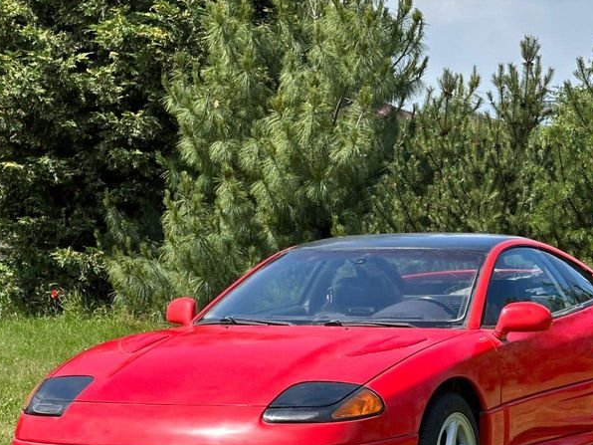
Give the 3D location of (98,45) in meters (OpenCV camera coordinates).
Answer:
(-2.64, -2.37, 19.51)

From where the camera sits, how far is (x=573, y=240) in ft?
48.5

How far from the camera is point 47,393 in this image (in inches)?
268

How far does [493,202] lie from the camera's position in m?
15.2

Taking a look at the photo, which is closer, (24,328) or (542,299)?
(542,299)

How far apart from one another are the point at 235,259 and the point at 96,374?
970 centimetres

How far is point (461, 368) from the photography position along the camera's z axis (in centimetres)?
670

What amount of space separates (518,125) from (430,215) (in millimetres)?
1389

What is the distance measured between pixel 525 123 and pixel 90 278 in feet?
22.8

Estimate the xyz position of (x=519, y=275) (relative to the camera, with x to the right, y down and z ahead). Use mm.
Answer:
(1238, 292, 7970)

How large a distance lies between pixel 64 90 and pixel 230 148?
3269 mm

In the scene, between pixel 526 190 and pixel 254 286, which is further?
pixel 526 190

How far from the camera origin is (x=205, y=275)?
16584 mm

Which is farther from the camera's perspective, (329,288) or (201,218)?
(201,218)

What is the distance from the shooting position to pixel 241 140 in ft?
55.7

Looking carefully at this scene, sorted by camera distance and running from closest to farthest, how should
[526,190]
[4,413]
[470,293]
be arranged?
[470,293], [4,413], [526,190]

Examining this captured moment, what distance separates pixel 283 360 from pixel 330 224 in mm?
10166

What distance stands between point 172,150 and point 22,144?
1.99m

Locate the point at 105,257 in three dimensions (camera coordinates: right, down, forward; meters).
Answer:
(-2.46, 0.45, 18.86)

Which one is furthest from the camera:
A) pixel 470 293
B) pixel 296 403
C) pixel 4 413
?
pixel 4 413

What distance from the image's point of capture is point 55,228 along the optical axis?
19.7 meters

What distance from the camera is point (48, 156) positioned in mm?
19096

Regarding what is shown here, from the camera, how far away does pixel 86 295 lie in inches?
781
